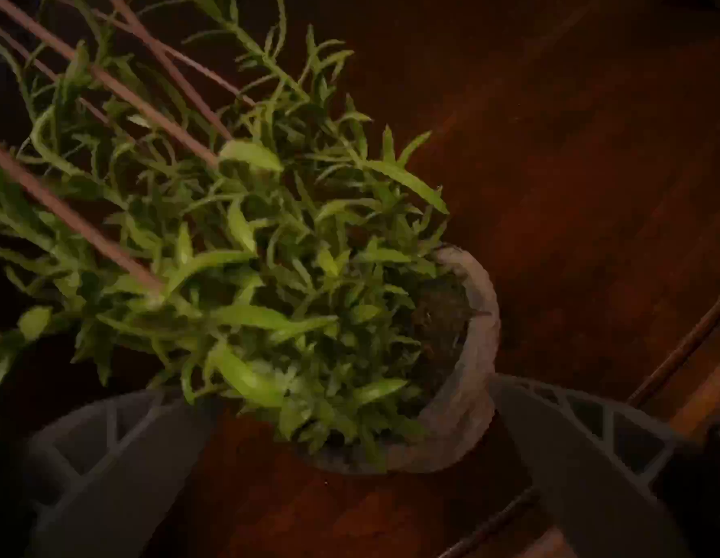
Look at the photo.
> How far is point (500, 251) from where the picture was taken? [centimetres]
Maybe 21.9 cm.
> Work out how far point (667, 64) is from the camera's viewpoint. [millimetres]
Point (667, 64) sits about 231 mm away.
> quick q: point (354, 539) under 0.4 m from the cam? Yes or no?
yes
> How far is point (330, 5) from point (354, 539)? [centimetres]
I'd say 34.9 cm.
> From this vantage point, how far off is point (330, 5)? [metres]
I'd estimate 0.285 m.
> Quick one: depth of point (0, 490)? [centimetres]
The camera is 4.6 cm from point (0, 490).
